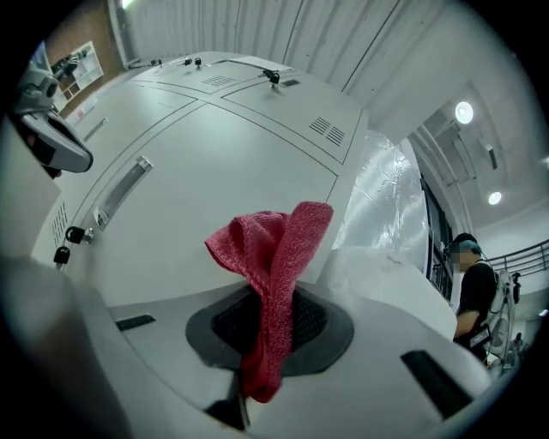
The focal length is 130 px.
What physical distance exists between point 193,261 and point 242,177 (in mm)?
103

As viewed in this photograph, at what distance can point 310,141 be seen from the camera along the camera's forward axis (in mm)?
190

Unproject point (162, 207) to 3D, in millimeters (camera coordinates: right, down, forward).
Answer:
(-118, -8, 112)

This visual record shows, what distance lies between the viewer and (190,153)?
138 millimetres

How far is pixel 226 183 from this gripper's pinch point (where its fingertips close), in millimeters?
105

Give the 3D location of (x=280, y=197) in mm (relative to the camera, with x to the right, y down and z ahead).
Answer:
(7, -20, 145)

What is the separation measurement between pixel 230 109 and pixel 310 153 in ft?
0.518

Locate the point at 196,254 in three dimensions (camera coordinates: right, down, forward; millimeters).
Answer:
(-73, 36, 107)

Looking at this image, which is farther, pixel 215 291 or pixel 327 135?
pixel 327 135

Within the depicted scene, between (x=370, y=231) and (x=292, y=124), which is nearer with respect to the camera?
(x=292, y=124)

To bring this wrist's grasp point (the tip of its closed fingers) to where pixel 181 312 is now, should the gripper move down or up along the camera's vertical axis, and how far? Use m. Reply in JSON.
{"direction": "down", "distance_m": 0.052}

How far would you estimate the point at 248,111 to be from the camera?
18.6 cm

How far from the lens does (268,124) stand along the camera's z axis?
18.3 centimetres

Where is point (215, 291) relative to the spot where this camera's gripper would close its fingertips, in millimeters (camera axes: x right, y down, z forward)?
(-49, 19, 1)

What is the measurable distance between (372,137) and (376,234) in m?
0.437

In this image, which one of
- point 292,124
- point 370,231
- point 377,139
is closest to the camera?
point 292,124

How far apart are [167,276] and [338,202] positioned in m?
0.211

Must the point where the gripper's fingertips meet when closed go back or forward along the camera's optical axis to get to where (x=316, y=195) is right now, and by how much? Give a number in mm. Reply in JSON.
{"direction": "forward", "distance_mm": 51}

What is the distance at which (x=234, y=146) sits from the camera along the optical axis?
0.155m

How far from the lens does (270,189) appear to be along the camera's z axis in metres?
0.145

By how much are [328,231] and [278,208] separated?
65 millimetres

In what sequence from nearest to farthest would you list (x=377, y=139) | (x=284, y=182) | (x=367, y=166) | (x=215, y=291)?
(x=215, y=291) → (x=284, y=182) → (x=367, y=166) → (x=377, y=139)

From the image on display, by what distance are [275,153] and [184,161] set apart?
4.64 inches

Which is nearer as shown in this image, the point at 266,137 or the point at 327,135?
the point at 266,137

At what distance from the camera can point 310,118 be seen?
0.711 feet

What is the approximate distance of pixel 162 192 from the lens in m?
0.116

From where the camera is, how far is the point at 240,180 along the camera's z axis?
14.1cm
